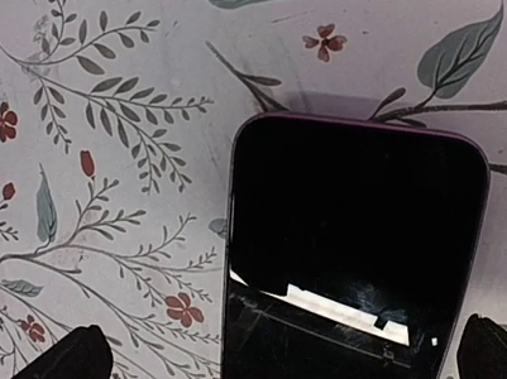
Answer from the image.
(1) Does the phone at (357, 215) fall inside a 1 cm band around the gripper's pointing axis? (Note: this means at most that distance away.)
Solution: no
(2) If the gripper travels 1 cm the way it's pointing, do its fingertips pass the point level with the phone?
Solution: no
